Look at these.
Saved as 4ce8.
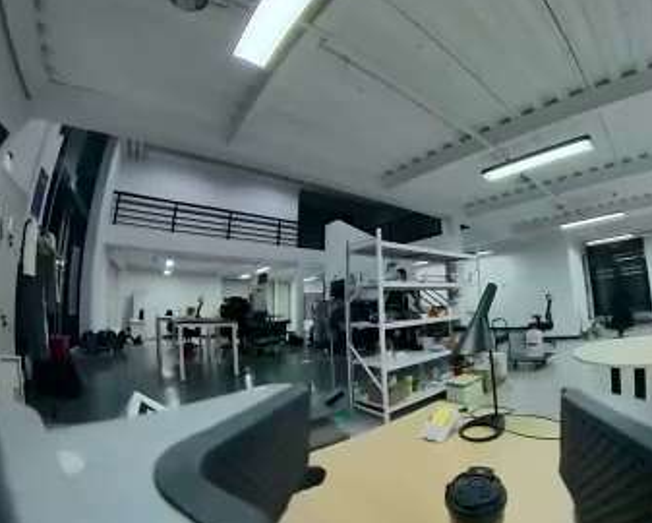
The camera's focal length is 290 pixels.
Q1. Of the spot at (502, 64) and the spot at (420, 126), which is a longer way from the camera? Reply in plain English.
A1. Out of the spot at (502, 64) and the spot at (420, 126), the one further from the camera is the spot at (420, 126).

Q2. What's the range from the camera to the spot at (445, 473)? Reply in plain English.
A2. Looking through the camera, the spot at (445, 473) is about 0.59 metres away.

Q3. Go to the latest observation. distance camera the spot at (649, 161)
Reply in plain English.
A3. The depth of the spot at (649, 161) is 1.83 metres.

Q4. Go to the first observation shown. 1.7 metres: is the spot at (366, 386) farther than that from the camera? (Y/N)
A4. Y

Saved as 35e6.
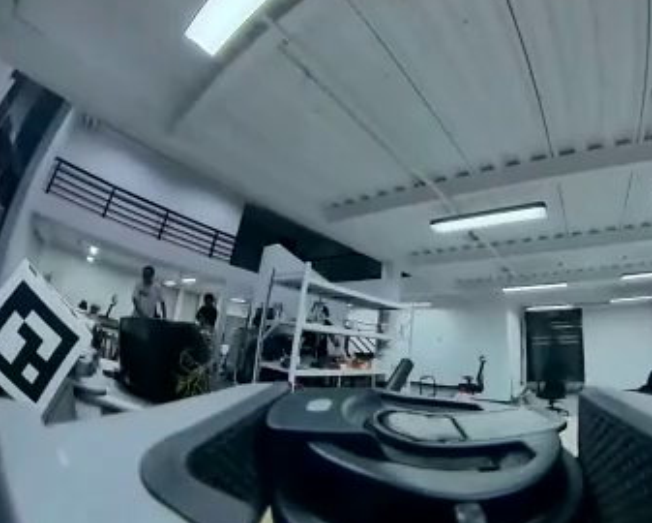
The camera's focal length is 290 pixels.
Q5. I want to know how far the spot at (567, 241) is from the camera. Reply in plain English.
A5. Seen from the camera, the spot at (567, 241) lies at a depth of 2.68 metres.

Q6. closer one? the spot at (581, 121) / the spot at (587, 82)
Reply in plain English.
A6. When the spot at (581, 121) and the spot at (587, 82) are compared by distance to the camera, the closer is the spot at (587, 82).

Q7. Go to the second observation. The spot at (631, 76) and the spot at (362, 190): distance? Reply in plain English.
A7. Between the spot at (631, 76) and the spot at (362, 190), the distance is 2.41 metres.

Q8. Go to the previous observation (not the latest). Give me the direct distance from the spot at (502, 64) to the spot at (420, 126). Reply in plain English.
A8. distance from the spot at (502, 64) to the spot at (420, 126) is roughly 0.95 metres

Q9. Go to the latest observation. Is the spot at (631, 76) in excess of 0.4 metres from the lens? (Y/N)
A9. Y

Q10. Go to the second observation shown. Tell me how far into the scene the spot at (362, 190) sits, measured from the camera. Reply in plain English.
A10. The camera sees the spot at (362, 190) at a depth of 2.87 metres.

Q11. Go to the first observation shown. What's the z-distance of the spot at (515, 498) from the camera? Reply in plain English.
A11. The camera is separated from the spot at (515, 498) by 0.42 metres.

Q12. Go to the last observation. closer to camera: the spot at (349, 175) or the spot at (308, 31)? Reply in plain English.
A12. Looking at the spot at (349, 175) and the spot at (308, 31), what sits nearer the lens is the spot at (308, 31).

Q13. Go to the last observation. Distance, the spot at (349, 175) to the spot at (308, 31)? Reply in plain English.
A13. The spot at (349, 175) and the spot at (308, 31) sit about 1.42 metres from each other.

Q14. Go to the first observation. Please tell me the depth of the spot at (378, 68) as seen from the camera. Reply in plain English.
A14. By my estimate, the spot at (378, 68) is 1.75 metres from the camera.

